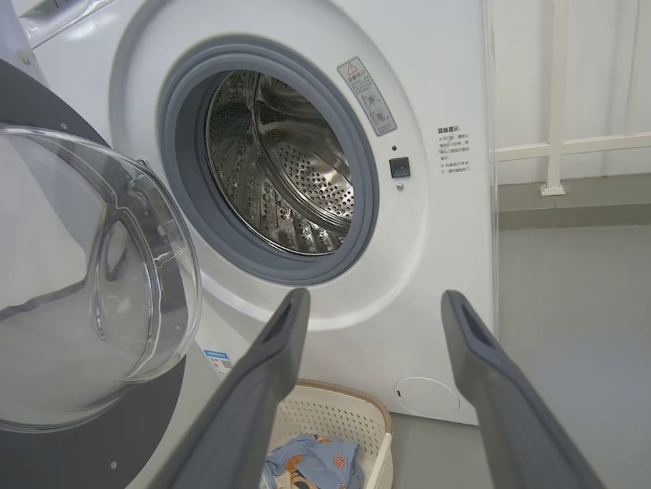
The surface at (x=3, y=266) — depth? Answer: 10.0 in
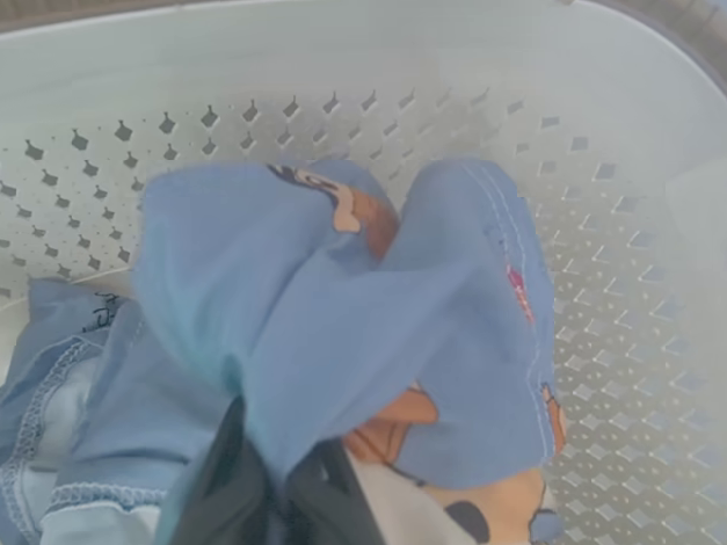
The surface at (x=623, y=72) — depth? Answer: 6.1 in
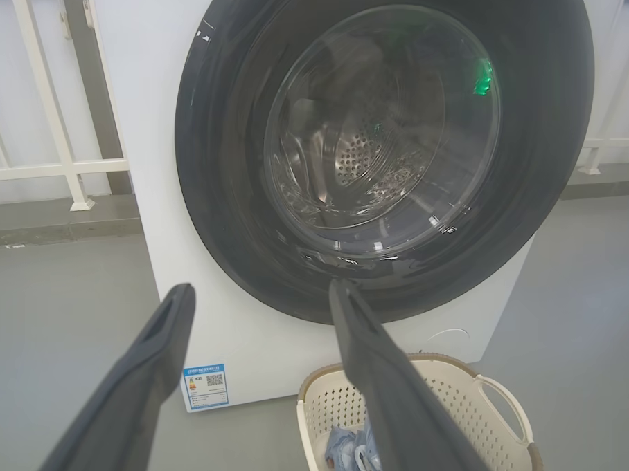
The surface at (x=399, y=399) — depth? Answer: 2.9 in
